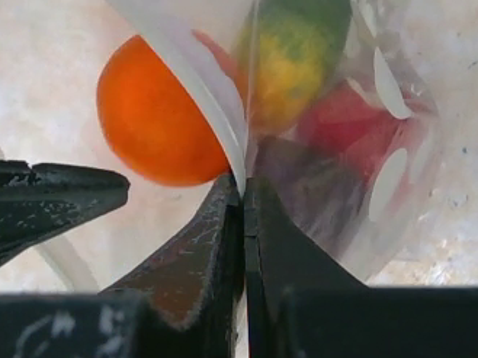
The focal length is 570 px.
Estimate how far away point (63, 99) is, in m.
0.395
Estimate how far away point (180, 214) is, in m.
0.380
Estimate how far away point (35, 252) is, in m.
0.387
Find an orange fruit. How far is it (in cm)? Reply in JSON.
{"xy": [154, 127], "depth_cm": 24.0}
